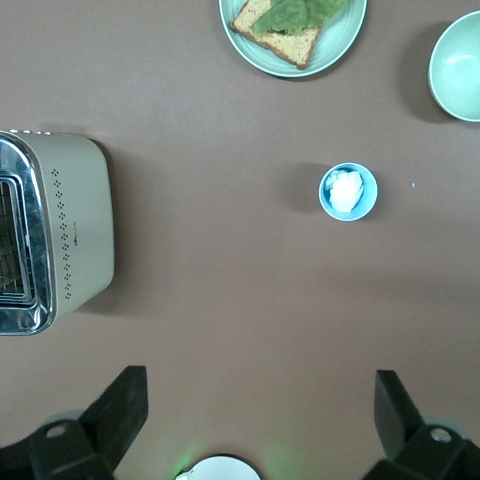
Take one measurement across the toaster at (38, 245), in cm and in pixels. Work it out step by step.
True span ≈ 25.7 cm
Edge pixels: (38, 131), (38, 332)
Span in pixels = 332 − 131 = 201 px
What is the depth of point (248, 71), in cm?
56.0
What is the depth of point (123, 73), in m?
0.568
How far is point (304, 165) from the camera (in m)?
0.589
